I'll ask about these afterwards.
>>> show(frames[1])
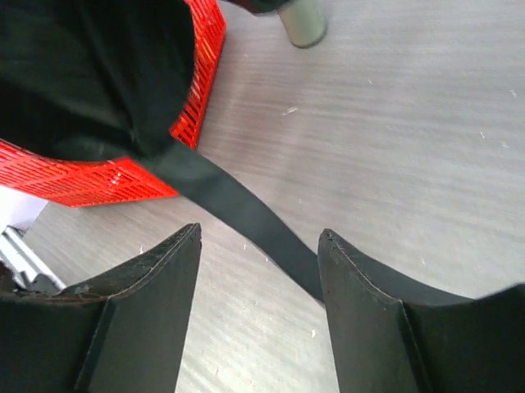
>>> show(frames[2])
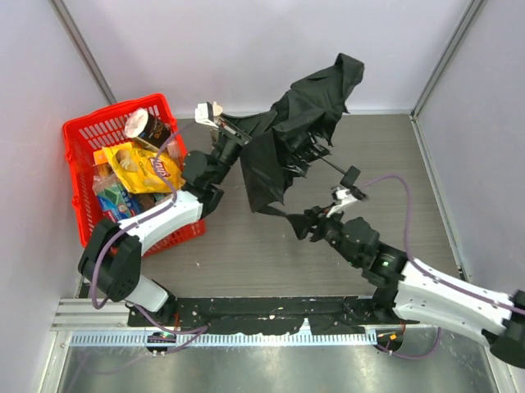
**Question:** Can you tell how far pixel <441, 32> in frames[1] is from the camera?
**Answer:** Roughly 39.9 cm.

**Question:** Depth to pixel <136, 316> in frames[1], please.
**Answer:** Close to 7.6 cm.

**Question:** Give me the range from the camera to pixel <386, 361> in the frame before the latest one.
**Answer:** Looks like 6.9 cm.

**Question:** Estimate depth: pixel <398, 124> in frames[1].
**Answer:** That's 36.8 cm.

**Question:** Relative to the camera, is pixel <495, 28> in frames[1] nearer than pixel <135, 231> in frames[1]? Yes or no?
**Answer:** yes

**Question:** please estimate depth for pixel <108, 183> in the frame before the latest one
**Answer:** 43.4 cm.

